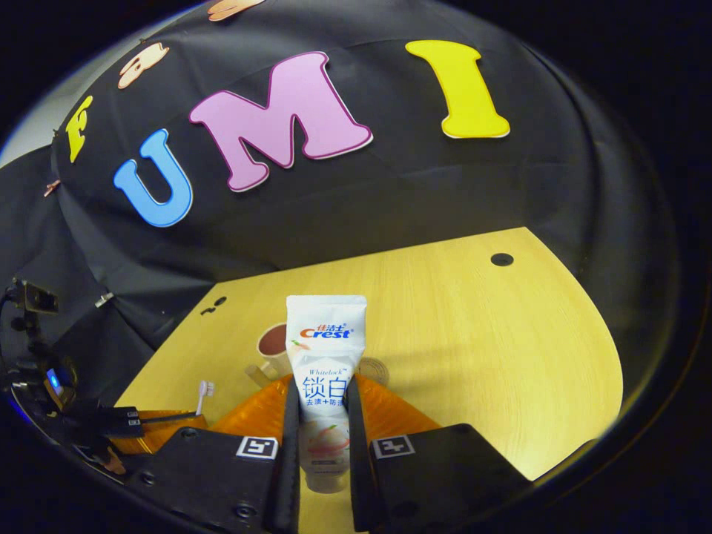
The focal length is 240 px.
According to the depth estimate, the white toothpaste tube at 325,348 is 12.6 cm from the camera.
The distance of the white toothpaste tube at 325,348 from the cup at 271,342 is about 27.5 cm.
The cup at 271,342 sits 35.6 cm from the camera.
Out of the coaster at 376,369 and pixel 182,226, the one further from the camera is pixel 182,226.
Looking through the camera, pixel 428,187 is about 50.8 cm away.
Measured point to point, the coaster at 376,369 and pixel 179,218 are 69.8 cm apart.
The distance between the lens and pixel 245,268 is 73.4 cm.
